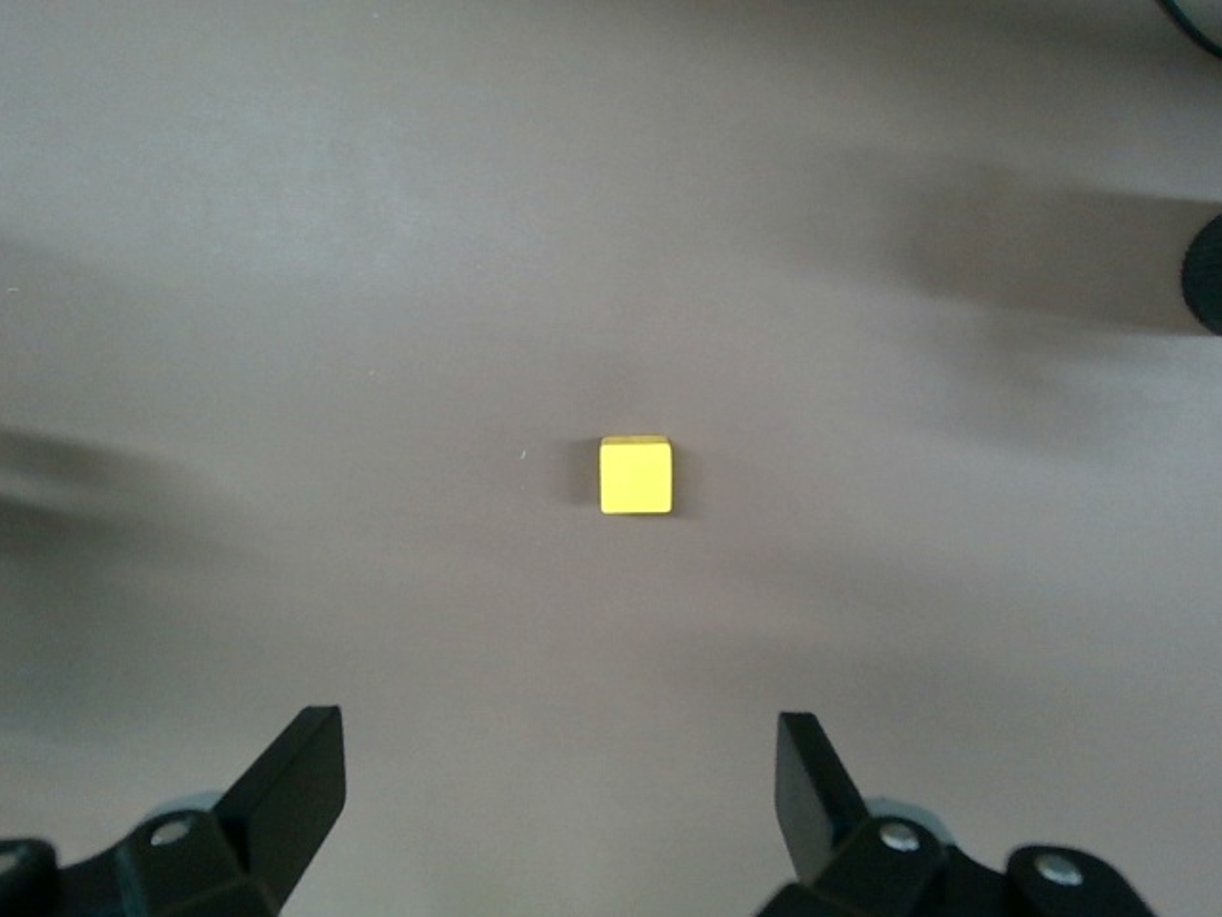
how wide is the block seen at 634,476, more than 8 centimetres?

no

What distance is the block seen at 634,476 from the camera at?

518 millimetres from the camera.

